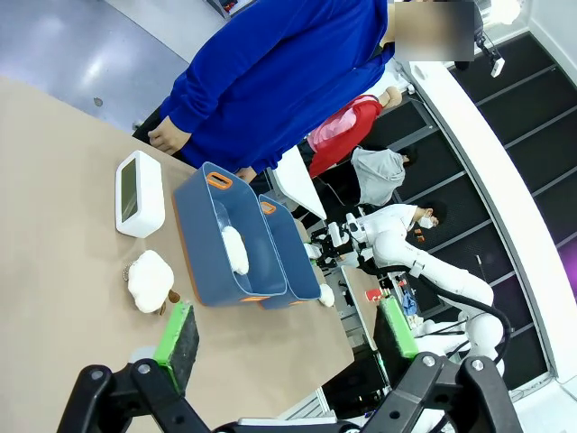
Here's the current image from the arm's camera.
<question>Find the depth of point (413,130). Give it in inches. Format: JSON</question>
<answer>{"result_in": 178.5}</answer>
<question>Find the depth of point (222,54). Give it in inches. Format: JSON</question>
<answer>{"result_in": 23.0}</answer>
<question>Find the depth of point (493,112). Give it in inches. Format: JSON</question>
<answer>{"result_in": 152.8}</answer>
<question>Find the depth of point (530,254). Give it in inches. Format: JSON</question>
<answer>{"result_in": 138.6}</answer>
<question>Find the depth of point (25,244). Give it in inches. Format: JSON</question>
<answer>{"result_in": 12.1}</answer>
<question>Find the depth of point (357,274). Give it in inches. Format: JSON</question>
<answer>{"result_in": 93.4}</answer>
